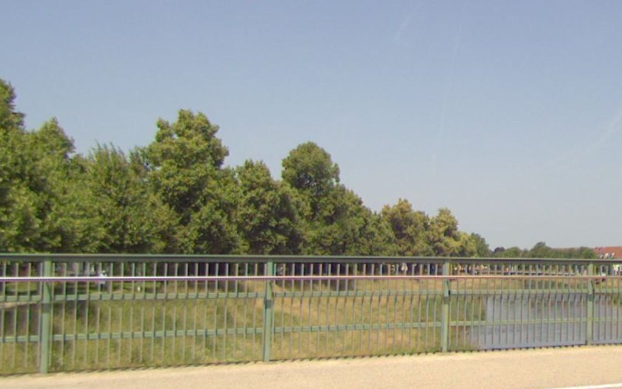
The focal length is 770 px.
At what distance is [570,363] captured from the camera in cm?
894

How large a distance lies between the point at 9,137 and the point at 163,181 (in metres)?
32.0

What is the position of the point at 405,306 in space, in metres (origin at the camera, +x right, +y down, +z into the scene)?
(1.30, 1.46, 10.43)

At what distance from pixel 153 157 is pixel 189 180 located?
24.2 feet

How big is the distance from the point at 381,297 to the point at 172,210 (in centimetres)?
5901

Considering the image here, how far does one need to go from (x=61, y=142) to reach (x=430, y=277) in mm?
62893

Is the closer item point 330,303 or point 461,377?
point 461,377

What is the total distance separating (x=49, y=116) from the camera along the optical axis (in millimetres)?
68596

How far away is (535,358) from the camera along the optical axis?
9.64 m

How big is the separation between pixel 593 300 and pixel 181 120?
228 ft

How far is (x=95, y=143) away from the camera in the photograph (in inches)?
1978

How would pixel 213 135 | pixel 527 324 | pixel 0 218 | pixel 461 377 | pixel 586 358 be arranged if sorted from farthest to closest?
pixel 213 135
pixel 0 218
pixel 527 324
pixel 586 358
pixel 461 377

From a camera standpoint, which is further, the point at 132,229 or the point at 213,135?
the point at 213,135

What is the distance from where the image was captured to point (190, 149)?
228 feet

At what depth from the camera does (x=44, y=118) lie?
224ft

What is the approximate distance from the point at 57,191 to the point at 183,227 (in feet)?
104

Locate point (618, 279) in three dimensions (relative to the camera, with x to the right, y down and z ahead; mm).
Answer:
(4821, 1267, 11460)

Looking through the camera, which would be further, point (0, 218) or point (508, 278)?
point (0, 218)

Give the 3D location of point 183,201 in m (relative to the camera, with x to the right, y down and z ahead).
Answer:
(-10.58, 0.66, 70.10)

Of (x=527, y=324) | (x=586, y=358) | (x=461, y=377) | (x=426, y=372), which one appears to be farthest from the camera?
(x=527, y=324)

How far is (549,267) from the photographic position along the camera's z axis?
11.0 m

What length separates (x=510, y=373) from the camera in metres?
8.36

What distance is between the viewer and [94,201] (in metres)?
47.9
